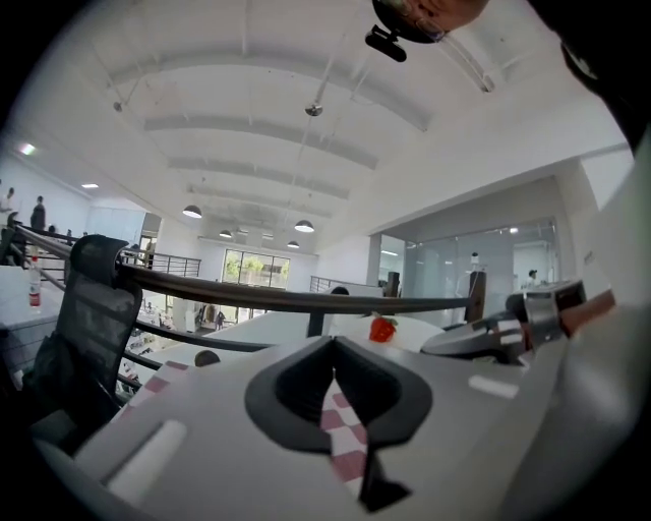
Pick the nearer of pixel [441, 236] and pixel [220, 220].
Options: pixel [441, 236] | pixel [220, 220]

pixel [441, 236]

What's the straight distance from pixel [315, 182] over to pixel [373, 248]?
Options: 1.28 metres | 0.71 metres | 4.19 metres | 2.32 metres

2.32 metres

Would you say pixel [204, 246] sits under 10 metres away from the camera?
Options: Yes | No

Yes

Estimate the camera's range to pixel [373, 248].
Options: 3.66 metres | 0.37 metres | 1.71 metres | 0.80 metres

3.66 metres

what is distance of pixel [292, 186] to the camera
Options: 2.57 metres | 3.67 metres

3.67 metres

